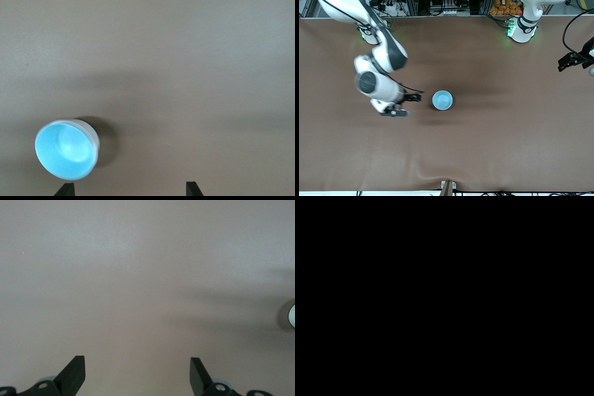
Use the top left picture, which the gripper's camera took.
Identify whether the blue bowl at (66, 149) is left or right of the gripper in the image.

Left

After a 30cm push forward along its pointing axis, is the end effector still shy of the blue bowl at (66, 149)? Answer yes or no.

No

